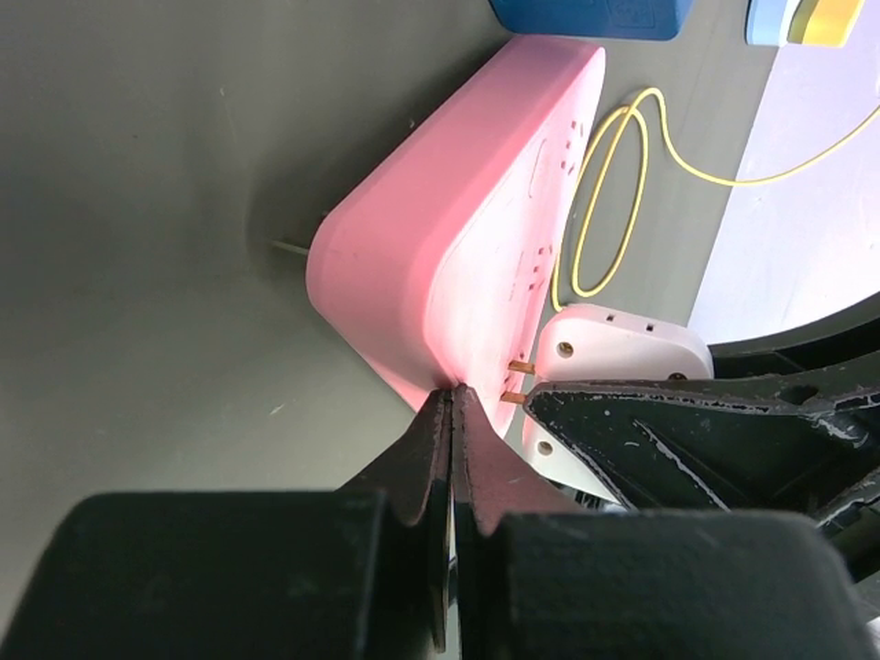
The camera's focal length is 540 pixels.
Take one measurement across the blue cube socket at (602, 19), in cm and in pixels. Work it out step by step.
Actual size ≈ 5.8 cm
Edge pixels: (499, 19), (684, 19)
Size in the image = 684 - 499 = 185 px
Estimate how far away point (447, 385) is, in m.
0.135
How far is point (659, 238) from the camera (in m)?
0.457
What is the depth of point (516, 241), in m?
0.149
